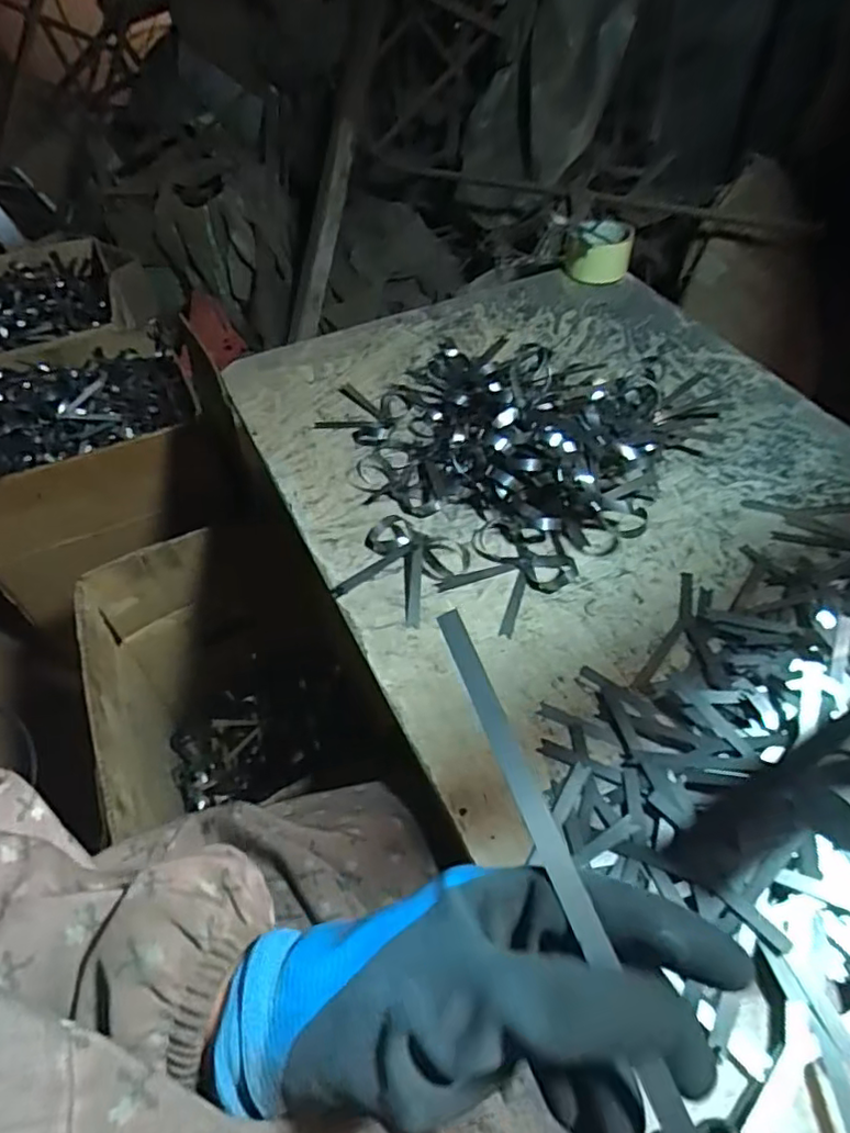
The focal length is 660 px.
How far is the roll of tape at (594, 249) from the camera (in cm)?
85.4
